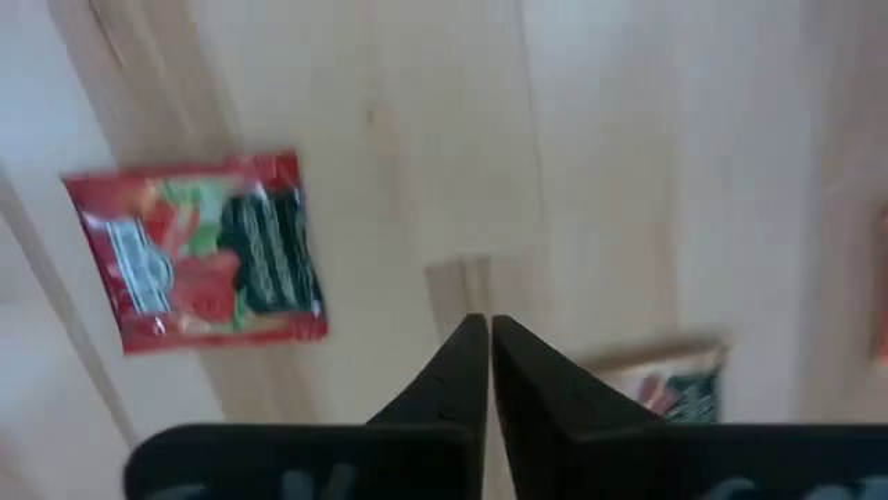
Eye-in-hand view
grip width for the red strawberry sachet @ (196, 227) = 70mm
